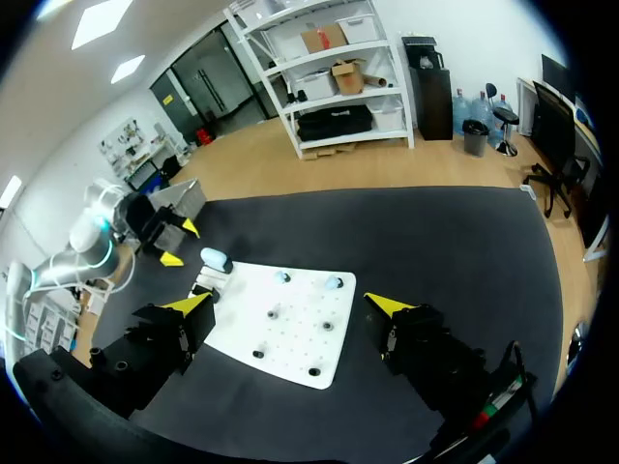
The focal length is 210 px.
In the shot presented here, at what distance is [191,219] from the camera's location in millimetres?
543

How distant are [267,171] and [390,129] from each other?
134.5cm

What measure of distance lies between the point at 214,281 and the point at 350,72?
1658 mm

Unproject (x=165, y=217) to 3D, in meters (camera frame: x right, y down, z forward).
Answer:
(-0.270, -0.019, 0.363)

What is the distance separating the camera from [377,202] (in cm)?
34.2

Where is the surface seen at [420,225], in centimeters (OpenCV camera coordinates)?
(19.3, 0.0, 27.8)

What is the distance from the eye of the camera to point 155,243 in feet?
1.236

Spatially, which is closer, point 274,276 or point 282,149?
point 274,276

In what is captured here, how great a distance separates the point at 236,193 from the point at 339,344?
2.082 meters

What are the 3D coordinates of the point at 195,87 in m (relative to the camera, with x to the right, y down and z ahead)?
(-2.108, -2.909, 3.189)

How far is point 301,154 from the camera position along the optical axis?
2062 millimetres

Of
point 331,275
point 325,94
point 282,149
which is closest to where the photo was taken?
point 331,275

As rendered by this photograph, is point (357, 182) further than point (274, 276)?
Yes

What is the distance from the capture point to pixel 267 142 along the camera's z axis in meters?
2.779

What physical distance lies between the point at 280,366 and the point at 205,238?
0.353 meters

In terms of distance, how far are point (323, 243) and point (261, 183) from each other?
71.92 inches

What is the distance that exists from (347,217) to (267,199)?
0.672 feet

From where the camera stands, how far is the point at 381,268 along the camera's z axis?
263 millimetres

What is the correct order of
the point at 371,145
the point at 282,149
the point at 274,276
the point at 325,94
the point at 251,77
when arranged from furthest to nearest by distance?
1. the point at 251,77
2. the point at 282,149
3. the point at 371,145
4. the point at 325,94
5. the point at 274,276

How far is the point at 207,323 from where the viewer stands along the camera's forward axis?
9.0 cm

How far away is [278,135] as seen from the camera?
9.219 feet

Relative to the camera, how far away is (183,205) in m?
0.508

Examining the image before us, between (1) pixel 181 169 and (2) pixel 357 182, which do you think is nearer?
(2) pixel 357 182
